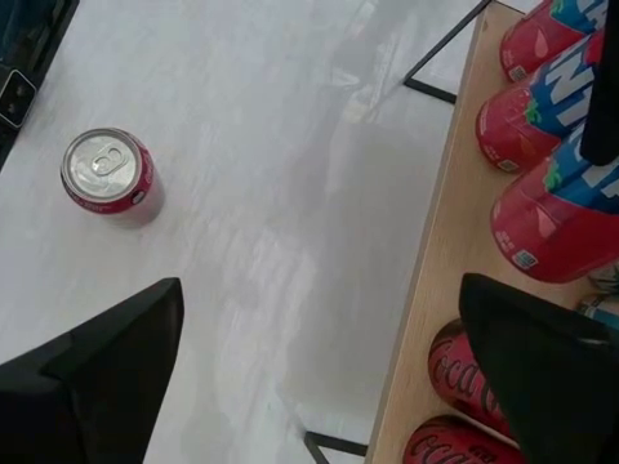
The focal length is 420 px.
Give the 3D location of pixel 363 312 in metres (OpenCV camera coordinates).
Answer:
(0.057, 0.088, 0.461)

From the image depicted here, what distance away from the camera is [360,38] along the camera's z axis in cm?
49.8

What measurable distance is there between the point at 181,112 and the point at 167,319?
393mm

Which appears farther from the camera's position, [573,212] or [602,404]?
[573,212]

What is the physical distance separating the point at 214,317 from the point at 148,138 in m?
0.200

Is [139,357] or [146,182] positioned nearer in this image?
[139,357]

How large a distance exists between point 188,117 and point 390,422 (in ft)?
1.140

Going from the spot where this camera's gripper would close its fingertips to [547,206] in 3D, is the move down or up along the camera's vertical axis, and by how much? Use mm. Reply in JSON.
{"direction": "up", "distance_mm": 31}

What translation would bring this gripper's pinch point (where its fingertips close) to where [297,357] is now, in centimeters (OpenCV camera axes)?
(-1.6, 11.4, 32.9)

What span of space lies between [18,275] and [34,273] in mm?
14

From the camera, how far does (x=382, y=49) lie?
503mm

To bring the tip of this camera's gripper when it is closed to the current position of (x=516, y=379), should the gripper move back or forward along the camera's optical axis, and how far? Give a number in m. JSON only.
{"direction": "back", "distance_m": 0.020}

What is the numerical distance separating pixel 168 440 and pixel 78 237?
0.721ft

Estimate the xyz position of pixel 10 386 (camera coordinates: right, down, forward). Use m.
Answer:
(-0.040, 0.020, 0.052)

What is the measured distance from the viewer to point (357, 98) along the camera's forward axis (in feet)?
1.601

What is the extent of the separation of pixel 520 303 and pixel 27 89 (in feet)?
1.467

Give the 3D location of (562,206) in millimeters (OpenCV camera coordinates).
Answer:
(123, -12, 211)

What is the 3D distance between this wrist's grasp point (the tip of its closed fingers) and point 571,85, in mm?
210

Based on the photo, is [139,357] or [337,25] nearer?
[139,357]

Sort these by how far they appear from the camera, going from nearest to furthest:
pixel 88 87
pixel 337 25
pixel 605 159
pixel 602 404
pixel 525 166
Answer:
pixel 602 404
pixel 605 159
pixel 525 166
pixel 88 87
pixel 337 25

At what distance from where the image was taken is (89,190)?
0.947 feet

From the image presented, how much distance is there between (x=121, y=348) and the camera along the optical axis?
70 mm

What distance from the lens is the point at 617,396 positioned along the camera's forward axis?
68 millimetres

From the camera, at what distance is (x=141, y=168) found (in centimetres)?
30.1

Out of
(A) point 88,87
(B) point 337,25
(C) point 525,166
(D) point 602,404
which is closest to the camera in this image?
(D) point 602,404

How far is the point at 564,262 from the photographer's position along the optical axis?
0.739ft

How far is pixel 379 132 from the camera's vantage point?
0.490 m
